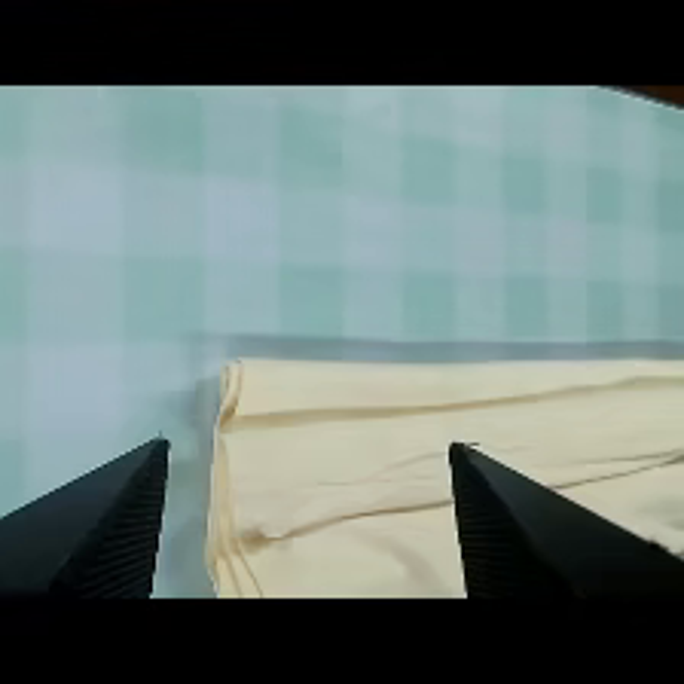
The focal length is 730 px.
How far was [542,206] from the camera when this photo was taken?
1.509 ft

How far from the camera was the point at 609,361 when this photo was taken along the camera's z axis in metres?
0.489

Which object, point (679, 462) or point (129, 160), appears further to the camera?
point (679, 462)

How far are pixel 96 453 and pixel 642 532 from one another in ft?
1.246

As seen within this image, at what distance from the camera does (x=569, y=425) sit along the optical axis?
0.468m

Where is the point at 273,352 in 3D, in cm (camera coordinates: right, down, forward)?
(-2.2, -0.1, 35.7)

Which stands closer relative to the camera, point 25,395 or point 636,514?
point 25,395

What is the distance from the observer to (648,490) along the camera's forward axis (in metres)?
0.509

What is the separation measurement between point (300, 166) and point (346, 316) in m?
0.079

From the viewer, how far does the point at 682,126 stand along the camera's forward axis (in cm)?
54.1

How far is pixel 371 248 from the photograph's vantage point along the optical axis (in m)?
0.389

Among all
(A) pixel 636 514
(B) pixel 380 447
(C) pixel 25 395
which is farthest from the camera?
(A) pixel 636 514

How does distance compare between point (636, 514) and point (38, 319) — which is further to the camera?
point (636, 514)

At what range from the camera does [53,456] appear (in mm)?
303

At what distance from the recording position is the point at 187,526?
332 mm

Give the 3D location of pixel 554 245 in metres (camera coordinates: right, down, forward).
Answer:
(0.149, -0.069, 0.465)

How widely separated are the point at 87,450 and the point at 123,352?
0.044m

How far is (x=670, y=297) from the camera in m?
0.526

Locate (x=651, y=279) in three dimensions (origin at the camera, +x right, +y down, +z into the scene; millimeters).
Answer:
(235, -53, 516)

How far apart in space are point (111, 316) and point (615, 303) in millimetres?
340

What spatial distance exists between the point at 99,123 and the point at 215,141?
5.4 centimetres

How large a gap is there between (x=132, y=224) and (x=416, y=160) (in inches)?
6.67

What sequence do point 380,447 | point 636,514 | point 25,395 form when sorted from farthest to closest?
1. point 636,514
2. point 380,447
3. point 25,395
